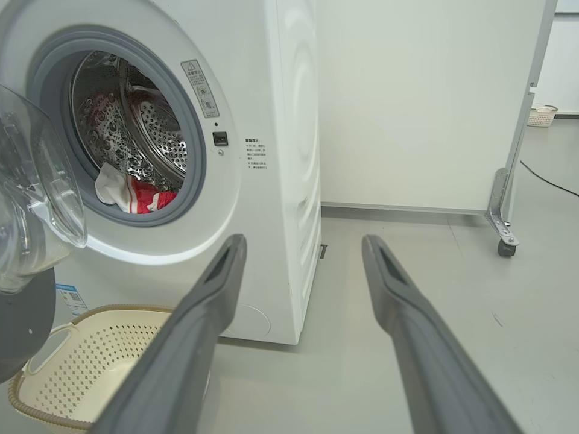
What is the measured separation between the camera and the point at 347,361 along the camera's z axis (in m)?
0.620

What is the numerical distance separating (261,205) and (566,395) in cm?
67.4

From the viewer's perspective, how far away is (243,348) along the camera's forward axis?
2.199 ft

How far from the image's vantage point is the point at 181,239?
56.4cm

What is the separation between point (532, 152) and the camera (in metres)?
1.839

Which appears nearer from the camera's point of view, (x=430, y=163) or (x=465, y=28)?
(x=465, y=28)

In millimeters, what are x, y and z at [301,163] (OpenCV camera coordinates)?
(22, -104, 579)

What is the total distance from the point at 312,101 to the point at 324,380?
1.988ft

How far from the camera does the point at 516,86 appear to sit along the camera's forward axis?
824 millimetres

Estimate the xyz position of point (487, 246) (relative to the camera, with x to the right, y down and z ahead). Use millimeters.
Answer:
(667, 97, 986)

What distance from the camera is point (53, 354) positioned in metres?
0.513

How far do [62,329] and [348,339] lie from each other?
58.5 centimetres

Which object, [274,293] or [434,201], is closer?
[274,293]

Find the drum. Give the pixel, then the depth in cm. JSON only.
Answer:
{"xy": [160, 132], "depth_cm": 78.1}

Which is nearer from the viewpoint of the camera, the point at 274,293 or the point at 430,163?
the point at 274,293

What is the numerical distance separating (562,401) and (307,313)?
53.6 centimetres

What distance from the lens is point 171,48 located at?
41.3 centimetres

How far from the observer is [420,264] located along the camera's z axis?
3.022ft
